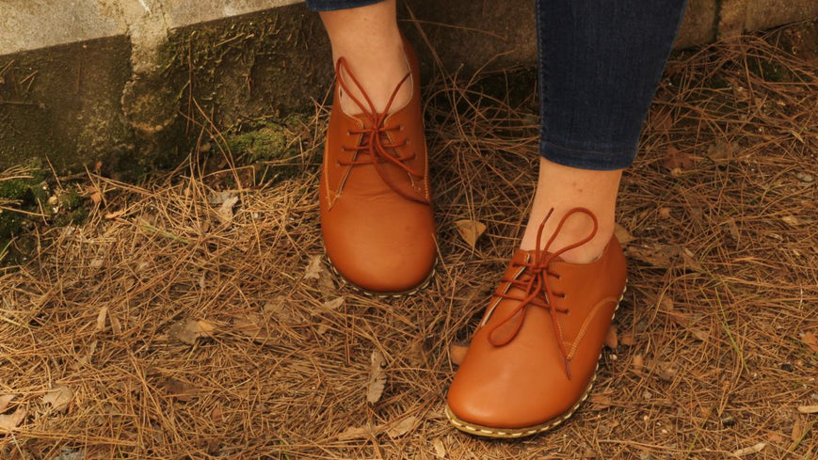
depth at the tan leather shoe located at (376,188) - 46.5 inches
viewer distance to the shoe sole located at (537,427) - 42.4 inches
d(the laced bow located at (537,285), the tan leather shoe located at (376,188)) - 7.4 inches
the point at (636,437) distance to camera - 42.6 inches
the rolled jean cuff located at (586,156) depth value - 40.8 inches
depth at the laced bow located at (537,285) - 43.3 inches
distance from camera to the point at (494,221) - 49.2 inches
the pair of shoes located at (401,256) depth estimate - 45.9 inches
